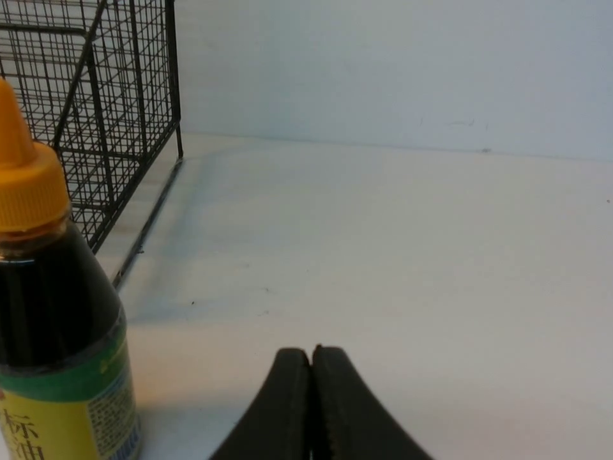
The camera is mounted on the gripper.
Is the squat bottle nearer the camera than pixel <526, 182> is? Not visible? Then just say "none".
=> yes
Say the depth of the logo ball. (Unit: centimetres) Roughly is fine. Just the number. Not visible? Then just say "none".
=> none
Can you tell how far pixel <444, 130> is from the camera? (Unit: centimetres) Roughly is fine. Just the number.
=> 54
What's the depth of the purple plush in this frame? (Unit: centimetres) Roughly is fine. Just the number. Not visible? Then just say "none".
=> none
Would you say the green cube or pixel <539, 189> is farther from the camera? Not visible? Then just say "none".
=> none
